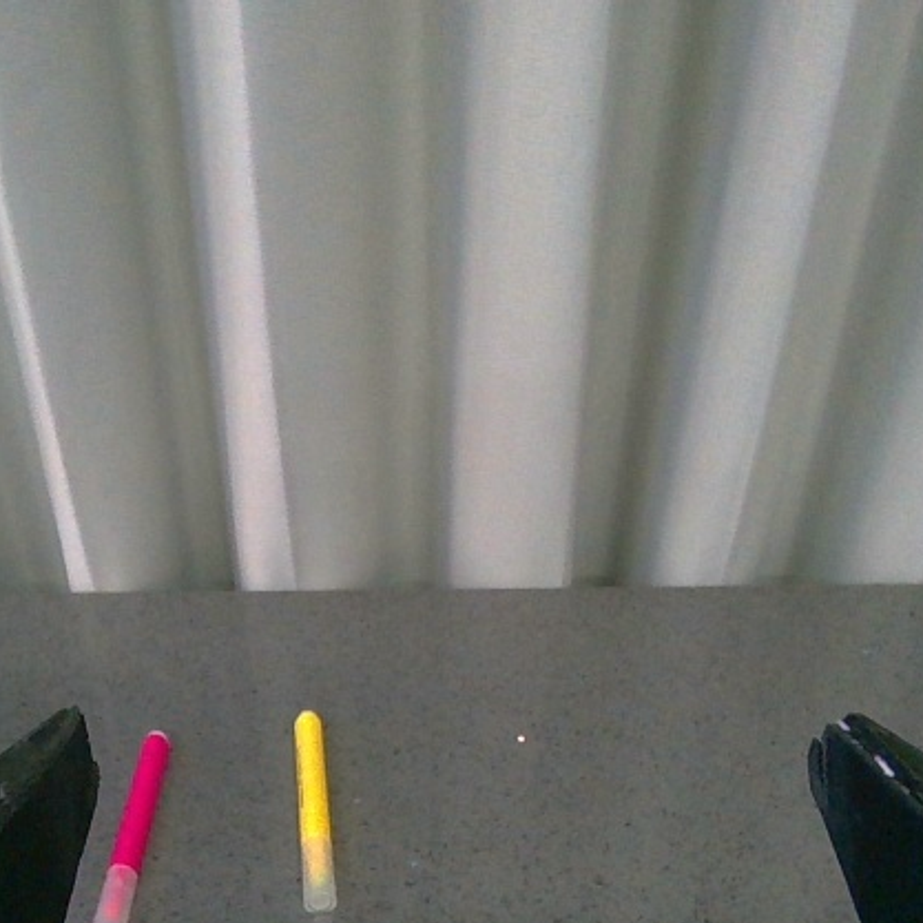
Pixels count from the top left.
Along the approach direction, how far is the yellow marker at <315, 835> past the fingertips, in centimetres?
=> 23.6 centimetres.
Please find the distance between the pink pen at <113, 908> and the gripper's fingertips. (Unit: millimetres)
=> 369 millimetres.
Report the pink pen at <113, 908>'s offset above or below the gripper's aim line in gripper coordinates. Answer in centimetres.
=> Down 28.6 centimetres.
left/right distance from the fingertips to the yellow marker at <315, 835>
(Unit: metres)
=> Left 0.036 metres.
